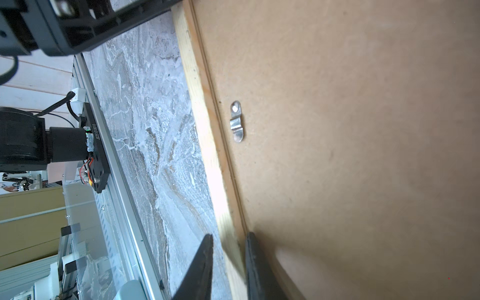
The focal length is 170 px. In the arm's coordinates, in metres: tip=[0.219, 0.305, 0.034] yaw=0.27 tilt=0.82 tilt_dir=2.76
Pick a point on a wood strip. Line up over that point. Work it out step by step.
Wood strip: pixel (227, 206)
Spot straight below the gripper: (236, 236)
Error right in the image ≈ -0.006 m
Error up in the image ≈ 0.016 m
Image right, in the arm's axes = (cos(yaw), sin(yaw)) = (cos(0.27), sin(0.27)) = (0.964, 0.267)
Image up, in the arm's axes = (-sin(yaw), cos(yaw)) = (-0.267, 0.964)
Move = error right × image right + error up × image up = -0.006 × (0.964, 0.267) + 0.016 × (-0.267, 0.964) = (-0.010, 0.014) m
New position = tip + move = (0.219, 0.305) + (-0.010, 0.014) = (0.209, 0.319) m
Distance to move = √((-0.010)² + 0.014²) = 0.017 m
Lined up already (within 0.02 m)? 0.017 < 0.02, so yes
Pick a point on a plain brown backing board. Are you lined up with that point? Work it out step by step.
Plain brown backing board: pixel (352, 79)
Spot straight below the gripper: (236, 236)
Error right in the image ≈ 0.057 m
Error up in the image ≈ 0.075 m
Image right, in the arm's axes = (cos(yaw), sin(yaw)) = (cos(0.27), sin(0.27)) = (0.964, 0.267)
Image up, in the arm's axes = (-sin(yaw), cos(yaw)) = (-0.267, 0.964)
Move = error right × image right + error up × image up = 0.057 × (0.964, 0.267) + 0.075 × (-0.267, 0.964) = (0.035, 0.088) m
New position = tip + move = (0.219, 0.305) + (0.035, 0.088) = (0.254, 0.393) m
Distance to move = √(0.035² + 0.088²) = 0.095 m
Lined up (within 0.02 m)? 0.095 ≥ 0.02, so no
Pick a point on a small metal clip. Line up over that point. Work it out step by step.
Small metal clip: pixel (235, 108)
Spot straight below the gripper: (236, 236)
Error right in the image ≈ -0.001 m
Error up in the image ≈ 0.073 m
Image right, in the arm's axes = (cos(yaw), sin(yaw)) = (cos(0.27), sin(0.27)) = (0.964, 0.267)
Image up, in the arm's axes = (-sin(yaw), cos(yaw)) = (-0.267, 0.964)
Move = error right × image right + error up × image up = -0.001 × (0.964, 0.267) + 0.073 × (-0.267, 0.964) = (-0.020, 0.070) m
New position = tip + move = (0.219, 0.305) + (-0.020, 0.070) = (0.199, 0.375) m
Distance to move = √((-0.020)² + 0.070²) = 0.073 m
Lined up already (within 0.02 m)? 0.073 ≥ 0.02, so no
